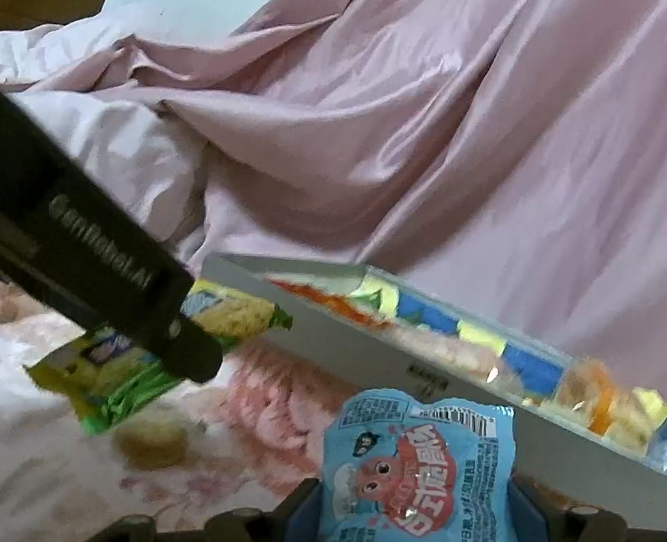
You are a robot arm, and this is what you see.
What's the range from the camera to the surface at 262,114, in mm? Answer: 475
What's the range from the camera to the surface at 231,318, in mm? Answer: 207
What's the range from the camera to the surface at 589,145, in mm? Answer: 575
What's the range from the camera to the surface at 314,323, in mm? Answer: 290
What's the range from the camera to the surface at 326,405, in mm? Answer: 314
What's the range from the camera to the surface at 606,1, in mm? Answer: 512
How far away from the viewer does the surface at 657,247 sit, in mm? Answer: 480
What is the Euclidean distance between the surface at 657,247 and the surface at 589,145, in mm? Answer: 169
